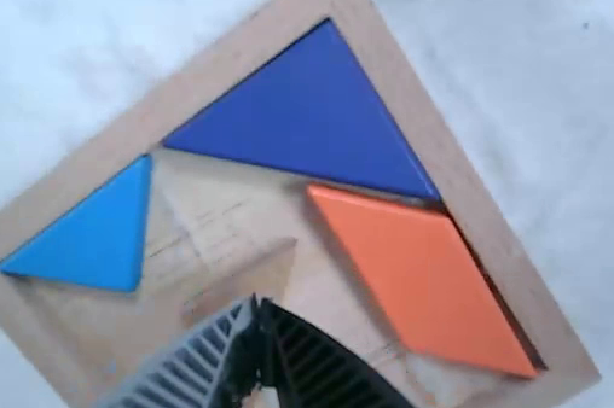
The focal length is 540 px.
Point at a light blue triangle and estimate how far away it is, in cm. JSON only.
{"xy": [92, 248], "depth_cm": 13.4}
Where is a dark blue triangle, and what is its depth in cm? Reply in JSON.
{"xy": [310, 116], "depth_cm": 12.6}
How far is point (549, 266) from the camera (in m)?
0.14
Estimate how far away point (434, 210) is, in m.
0.13
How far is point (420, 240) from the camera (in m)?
0.13
